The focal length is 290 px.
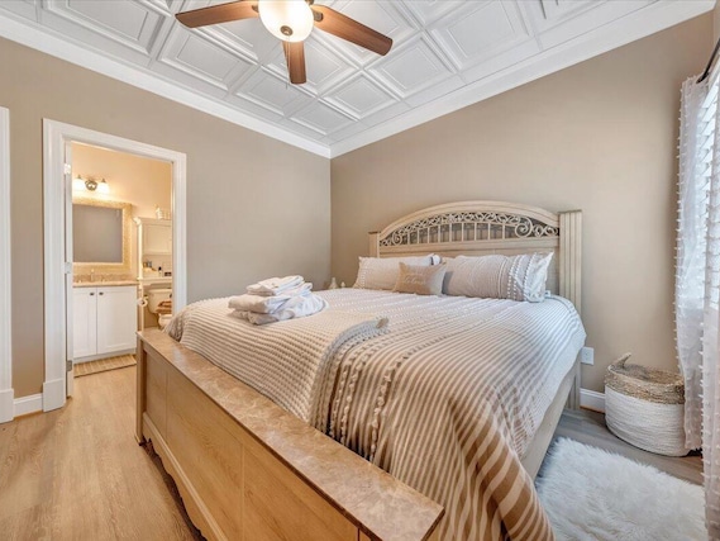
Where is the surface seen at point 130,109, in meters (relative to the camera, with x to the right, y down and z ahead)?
(-1.98, -1.41, 2.68)

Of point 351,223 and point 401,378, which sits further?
point 351,223

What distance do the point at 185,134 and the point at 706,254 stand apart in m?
3.81

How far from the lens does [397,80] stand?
2.75 m

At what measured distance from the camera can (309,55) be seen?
2.43 metres

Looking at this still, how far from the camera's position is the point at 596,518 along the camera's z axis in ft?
3.78

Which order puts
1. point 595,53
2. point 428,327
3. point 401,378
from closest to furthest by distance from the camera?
point 401,378
point 428,327
point 595,53

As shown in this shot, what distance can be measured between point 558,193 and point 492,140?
800mm

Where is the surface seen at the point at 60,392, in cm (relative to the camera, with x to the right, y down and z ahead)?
(-225, 92, 235)

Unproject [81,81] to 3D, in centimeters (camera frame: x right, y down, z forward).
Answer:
(-219, -149, 245)

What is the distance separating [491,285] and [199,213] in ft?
9.39

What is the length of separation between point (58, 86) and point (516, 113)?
368 centimetres

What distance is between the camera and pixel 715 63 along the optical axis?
136 centimetres

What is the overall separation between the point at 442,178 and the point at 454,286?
4.40ft

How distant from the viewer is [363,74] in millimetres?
2660

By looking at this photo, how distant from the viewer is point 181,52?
2480 millimetres

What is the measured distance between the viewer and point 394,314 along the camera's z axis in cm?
151

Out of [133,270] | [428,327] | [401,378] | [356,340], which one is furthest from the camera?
[133,270]

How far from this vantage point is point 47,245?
2.31 metres

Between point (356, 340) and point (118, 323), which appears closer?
point (356, 340)

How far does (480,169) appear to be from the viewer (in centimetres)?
277

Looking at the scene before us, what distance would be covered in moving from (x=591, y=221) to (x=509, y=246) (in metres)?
0.59

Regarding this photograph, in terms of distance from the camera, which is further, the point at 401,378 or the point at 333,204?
the point at 333,204
